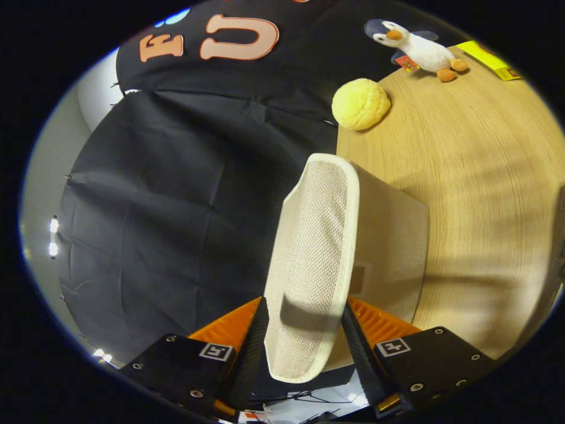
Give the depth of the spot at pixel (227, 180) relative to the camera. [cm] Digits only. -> 79.4
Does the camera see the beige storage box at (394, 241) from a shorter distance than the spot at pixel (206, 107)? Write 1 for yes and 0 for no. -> 1
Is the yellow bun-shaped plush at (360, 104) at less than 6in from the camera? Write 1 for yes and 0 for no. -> 0
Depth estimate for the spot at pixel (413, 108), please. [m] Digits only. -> 0.305
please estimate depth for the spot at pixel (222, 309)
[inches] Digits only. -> 27.3
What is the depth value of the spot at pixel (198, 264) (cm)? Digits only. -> 70.4
